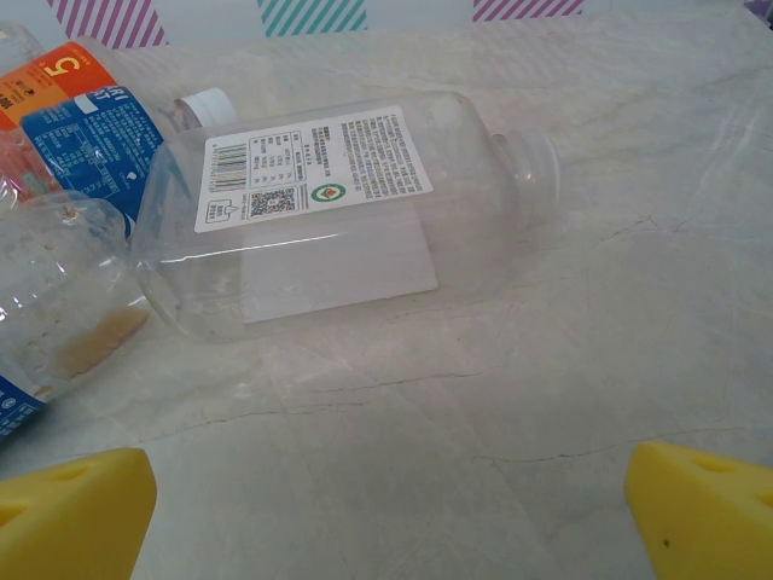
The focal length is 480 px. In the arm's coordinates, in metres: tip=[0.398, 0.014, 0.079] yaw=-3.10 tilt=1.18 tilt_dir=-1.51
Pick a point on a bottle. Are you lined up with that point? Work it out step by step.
Bottle: pixel (336, 216)
Where the gripper would land, going straight down: (402, 551)
Error right in the picture ≈ -0.018 m
Error up in the picture ≈ 0.095 m
Picture right, in the arm's axes = (cos(yaw), sin(yaw)) = (cos(-3.10), sin(-3.10)) = (-0.999, -0.042)
Picture up, in the arm's axes = (-sin(yaw), cos(yaw)) = (0.042, -0.999)
Move = error right × picture right + error up × picture up = -0.018 × (-0.999, -0.042) + 0.095 × (0.042, -0.999) = (0.022, -0.094) m
Goal = tip + move = (0.398, 0.014) + (0.022, -0.094) = (0.420, -0.080) m
Distance to move = √(0.022² + (-0.094)²) = 0.097 m
Lined up (within 0.02 m)? 0.097 ≥ 0.02, so no
